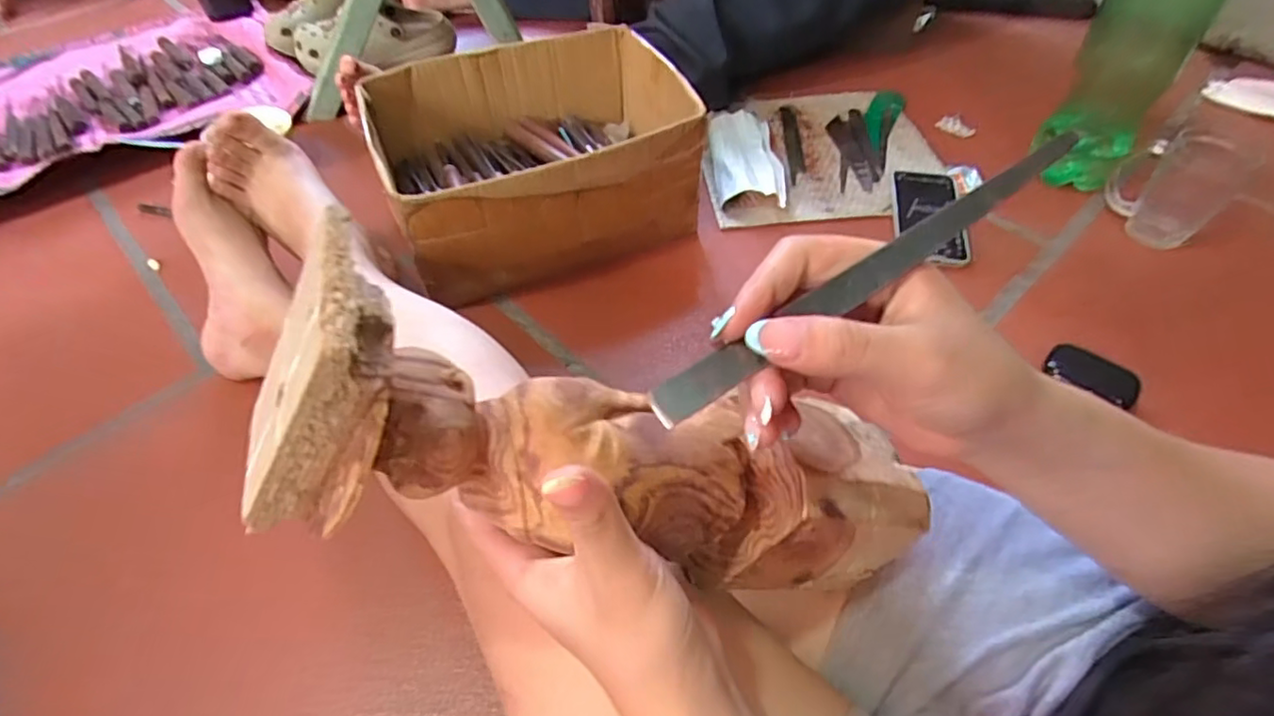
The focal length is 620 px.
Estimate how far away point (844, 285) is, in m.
0.226
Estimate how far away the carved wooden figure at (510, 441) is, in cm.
26.4
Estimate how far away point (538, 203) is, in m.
0.638
